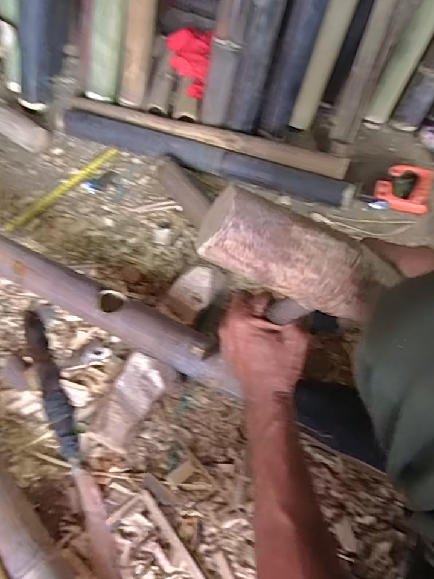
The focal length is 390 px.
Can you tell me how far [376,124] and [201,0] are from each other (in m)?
0.616

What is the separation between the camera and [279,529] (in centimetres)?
31.7

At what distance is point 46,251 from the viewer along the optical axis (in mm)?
743

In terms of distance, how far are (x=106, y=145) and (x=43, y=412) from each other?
0.574 meters

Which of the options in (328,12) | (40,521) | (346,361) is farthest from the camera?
(328,12)

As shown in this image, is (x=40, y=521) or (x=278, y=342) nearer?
(x=278, y=342)

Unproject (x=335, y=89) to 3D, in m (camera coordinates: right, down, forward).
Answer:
(0.273, -0.466, 0.894)

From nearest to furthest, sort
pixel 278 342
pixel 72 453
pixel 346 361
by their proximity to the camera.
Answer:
pixel 278 342, pixel 72 453, pixel 346 361

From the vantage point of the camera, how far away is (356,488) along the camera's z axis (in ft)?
1.923

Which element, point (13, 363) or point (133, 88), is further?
point (133, 88)

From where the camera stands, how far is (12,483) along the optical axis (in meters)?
0.565

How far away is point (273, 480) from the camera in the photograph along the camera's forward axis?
1.128 ft

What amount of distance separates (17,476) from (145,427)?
0.628 feet

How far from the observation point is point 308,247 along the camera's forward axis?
1.003 feet

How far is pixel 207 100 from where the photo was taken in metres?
0.823

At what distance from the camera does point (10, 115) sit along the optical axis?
0.826 metres

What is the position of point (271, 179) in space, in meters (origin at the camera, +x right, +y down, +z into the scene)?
(0.113, -0.234, 0.815)

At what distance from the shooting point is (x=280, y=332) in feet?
1.330

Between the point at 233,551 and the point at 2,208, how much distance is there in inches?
29.05

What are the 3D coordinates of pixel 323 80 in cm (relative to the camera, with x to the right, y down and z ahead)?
(23.1, -45.9, 84.4)

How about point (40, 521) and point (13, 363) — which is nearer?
point (40, 521)

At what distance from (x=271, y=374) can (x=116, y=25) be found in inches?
31.43

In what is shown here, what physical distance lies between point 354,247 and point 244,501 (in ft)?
1.381
